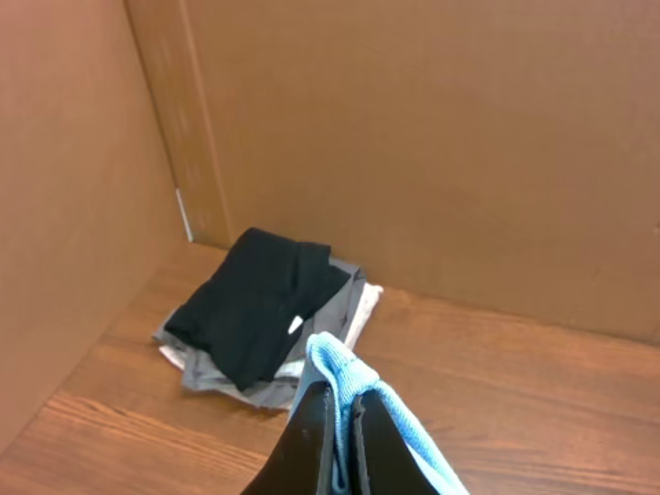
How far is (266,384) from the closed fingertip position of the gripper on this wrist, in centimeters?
59.0

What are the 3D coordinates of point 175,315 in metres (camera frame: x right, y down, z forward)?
(-0.236, 0.104, 0.690)

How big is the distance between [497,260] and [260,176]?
435 mm

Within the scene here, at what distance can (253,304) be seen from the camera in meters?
0.68

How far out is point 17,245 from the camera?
1.941 feet

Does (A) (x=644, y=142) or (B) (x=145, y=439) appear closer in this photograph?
(A) (x=644, y=142)

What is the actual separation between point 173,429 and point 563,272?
2.174 feet

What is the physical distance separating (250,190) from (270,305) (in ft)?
0.82

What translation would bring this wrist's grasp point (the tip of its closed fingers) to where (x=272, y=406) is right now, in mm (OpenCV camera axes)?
(-84, 195, 551)

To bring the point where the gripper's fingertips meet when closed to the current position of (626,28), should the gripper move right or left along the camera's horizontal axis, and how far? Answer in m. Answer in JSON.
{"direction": "right", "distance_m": 0.331}

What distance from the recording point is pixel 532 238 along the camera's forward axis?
0.70 m

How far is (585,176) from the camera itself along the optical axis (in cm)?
61.3

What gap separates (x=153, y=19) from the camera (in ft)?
2.16

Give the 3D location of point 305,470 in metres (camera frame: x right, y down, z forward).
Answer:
(-0.003, 0.030, 0.060)

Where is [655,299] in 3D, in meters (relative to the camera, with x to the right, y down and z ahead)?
(0.538, 0.085, 0.712)

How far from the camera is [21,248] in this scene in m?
0.60

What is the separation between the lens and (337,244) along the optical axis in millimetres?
844

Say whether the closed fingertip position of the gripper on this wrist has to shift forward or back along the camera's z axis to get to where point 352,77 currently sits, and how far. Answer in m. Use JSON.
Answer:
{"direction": "forward", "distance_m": 0.527}

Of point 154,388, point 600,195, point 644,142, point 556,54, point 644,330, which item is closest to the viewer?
point 556,54

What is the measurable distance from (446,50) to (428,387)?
50.1cm

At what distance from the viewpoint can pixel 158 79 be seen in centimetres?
72.3

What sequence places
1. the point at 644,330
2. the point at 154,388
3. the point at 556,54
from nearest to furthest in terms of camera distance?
the point at 556,54 → the point at 154,388 → the point at 644,330

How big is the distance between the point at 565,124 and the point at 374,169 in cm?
27.7

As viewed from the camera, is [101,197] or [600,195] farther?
[101,197]

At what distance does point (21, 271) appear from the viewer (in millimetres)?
607

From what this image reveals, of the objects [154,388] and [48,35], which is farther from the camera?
[154,388]

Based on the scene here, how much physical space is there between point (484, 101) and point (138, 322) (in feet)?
2.22
